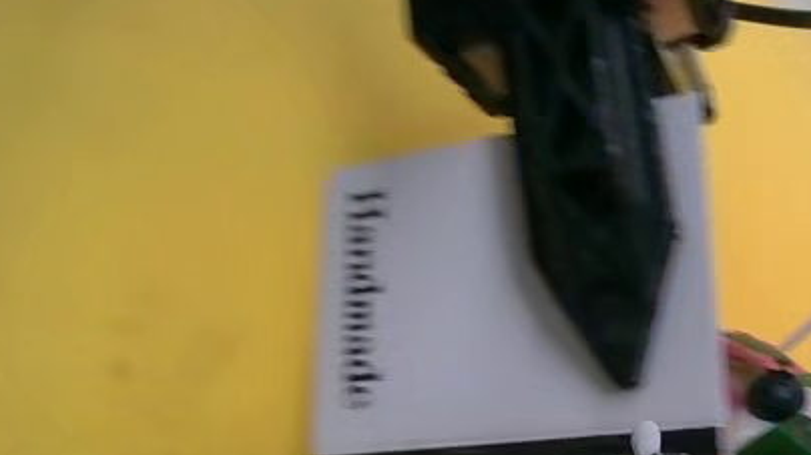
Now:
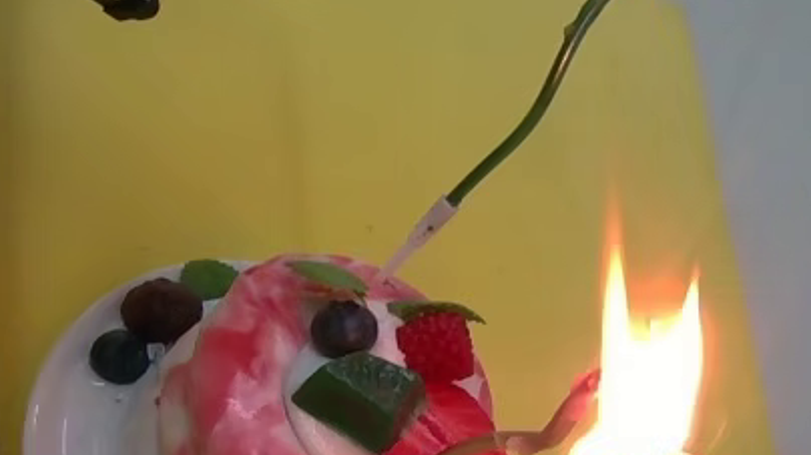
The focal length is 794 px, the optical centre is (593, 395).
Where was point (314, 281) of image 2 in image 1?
[735, 352]
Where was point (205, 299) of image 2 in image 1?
hidden
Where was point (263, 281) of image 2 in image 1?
hidden
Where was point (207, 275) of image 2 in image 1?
hidden
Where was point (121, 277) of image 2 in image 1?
hidden
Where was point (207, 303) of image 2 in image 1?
hidden
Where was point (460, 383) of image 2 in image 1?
out of view
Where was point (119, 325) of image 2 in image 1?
hidden
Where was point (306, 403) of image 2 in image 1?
out of view
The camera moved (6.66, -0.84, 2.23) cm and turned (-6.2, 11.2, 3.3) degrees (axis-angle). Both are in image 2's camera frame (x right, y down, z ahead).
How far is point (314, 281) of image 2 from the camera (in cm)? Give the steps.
Same point in image 1: (735, 352)
Lens distortion: small
Corrected for the turn = (735, 352) rotated by (6.2, -11.2, -3.3) degrees = (574, 262)
Parallax in x = 574 - 314 = 260 px
Pixels from centre = 574 - 593 = -19 px
Depth = (focal length * move right - pixels from centre * move ahead) / parallax = (794 * 6.66 - (-19) * 2.23) / 260 = (5288.04 - (-42.37)) / 260 = 5330.41 / 260 = 20.5 cm
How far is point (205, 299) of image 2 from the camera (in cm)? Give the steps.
Same point in image 1: hidden, so can't triangulate
Depth: about 23.7 cm
